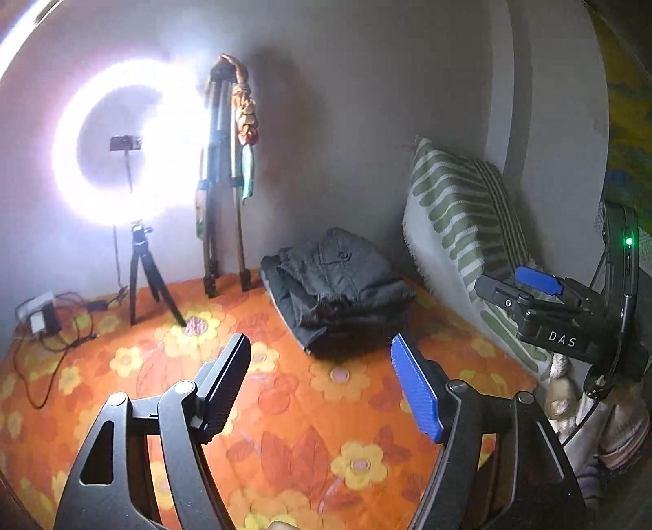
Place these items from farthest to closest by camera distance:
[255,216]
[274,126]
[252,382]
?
[255,216] > [274,126] > [252,382]

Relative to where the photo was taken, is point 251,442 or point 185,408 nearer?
point 185,408

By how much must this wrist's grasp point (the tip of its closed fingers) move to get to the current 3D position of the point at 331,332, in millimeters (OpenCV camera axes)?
(18, 68, 273)

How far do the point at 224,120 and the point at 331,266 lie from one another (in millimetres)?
366

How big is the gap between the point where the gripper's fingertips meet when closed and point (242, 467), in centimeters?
25.1

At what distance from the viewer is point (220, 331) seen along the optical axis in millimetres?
442

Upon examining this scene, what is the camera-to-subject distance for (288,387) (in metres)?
0.35

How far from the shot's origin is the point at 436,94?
633 mm

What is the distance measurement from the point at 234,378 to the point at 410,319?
1.671 ft

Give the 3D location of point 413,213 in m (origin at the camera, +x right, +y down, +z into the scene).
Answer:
(0.280, -0.171, 0.709)

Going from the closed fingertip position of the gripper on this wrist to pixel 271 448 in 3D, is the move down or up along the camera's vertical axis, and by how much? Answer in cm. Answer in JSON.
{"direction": "down", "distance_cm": 19.6}

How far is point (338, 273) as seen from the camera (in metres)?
0.49

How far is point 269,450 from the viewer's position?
25.7 cm

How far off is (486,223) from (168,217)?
0.90 m

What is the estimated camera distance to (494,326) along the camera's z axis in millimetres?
541

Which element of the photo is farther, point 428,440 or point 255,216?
point 255,216

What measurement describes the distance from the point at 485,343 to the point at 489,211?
19.22 inches

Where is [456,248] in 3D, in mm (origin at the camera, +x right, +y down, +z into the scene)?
(380, -60, 628)

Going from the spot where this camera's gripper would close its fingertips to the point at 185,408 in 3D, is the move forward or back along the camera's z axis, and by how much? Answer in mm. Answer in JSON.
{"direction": "back", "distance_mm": 67}

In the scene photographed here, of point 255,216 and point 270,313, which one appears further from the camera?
point 255,216

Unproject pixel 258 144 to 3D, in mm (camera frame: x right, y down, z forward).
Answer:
(-144, -288, 509)

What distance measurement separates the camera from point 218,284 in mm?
577

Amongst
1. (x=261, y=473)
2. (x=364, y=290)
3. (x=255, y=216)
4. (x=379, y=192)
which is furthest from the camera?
(x=379, y=192)

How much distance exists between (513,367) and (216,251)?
753mm

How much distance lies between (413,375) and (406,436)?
0.29 meters

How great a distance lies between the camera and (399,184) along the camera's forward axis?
29.33 inches

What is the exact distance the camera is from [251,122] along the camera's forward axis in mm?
392
